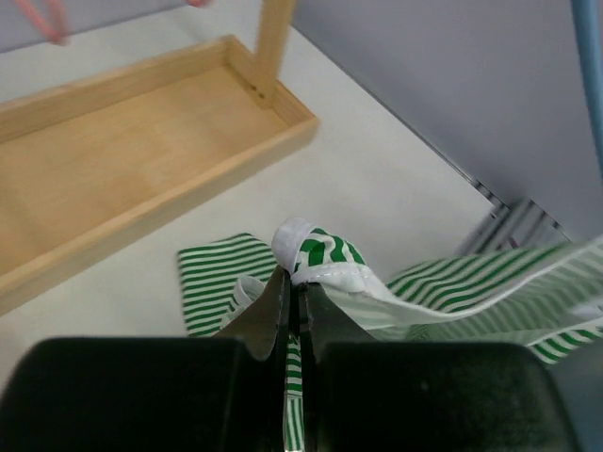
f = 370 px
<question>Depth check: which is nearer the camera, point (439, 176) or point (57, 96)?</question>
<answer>point (57, 96)</answer>
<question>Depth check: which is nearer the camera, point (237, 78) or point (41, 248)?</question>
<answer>point (41, 248)</answer>
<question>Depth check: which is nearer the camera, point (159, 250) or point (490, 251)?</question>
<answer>point (159, 250)</answer>
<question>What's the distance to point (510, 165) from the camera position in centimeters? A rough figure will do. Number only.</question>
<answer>71</answer>
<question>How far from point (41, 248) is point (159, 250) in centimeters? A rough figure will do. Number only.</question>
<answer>13</answer>
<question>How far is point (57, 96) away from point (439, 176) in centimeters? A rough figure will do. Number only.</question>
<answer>63</answer>
